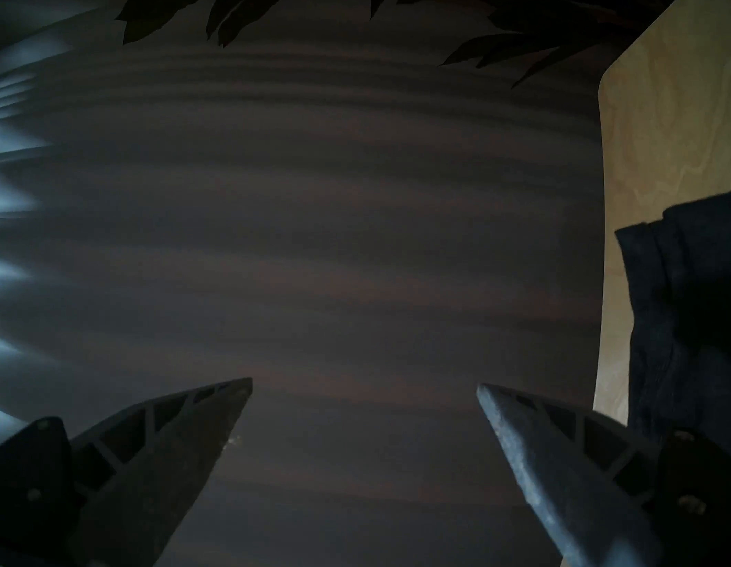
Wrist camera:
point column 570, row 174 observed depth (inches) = 30.5
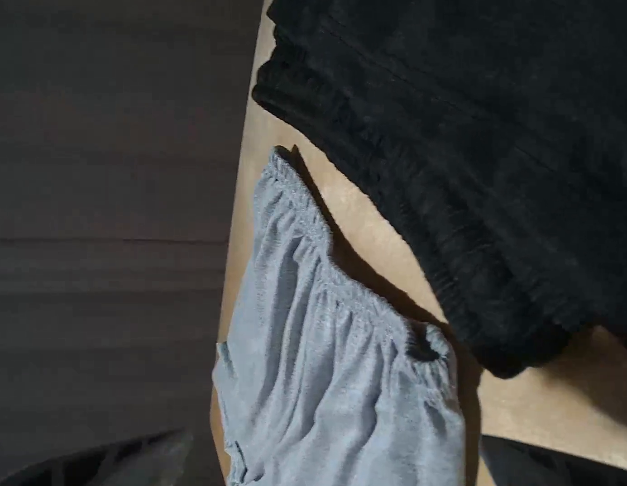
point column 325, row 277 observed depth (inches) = 10.5
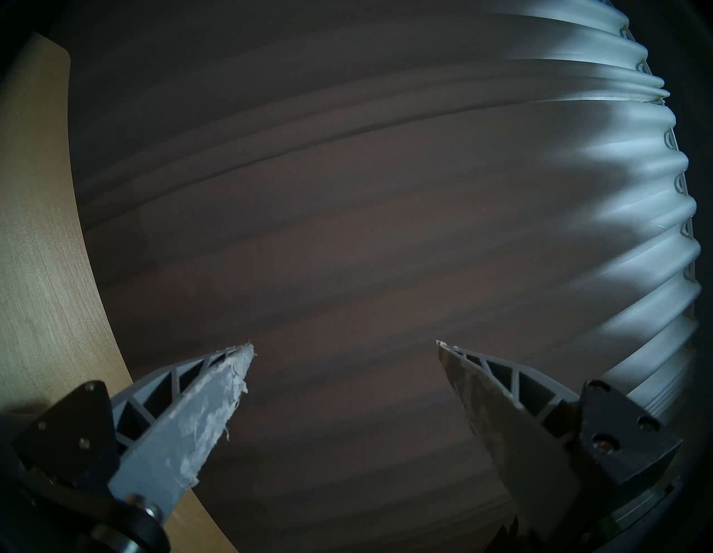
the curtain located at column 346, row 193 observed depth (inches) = 29.7
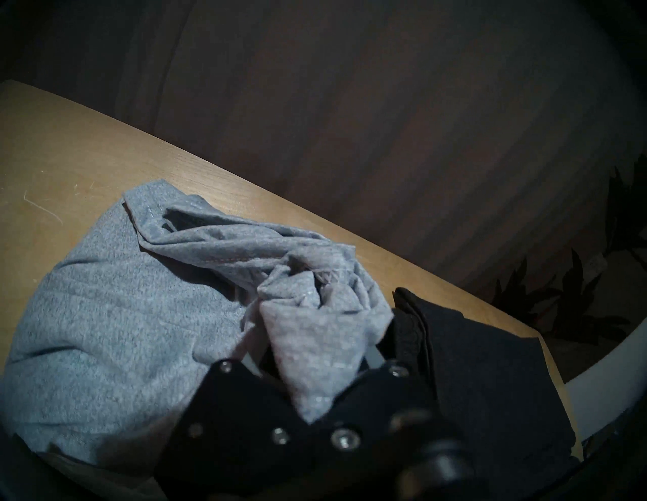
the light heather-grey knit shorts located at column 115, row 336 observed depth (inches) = 3.9
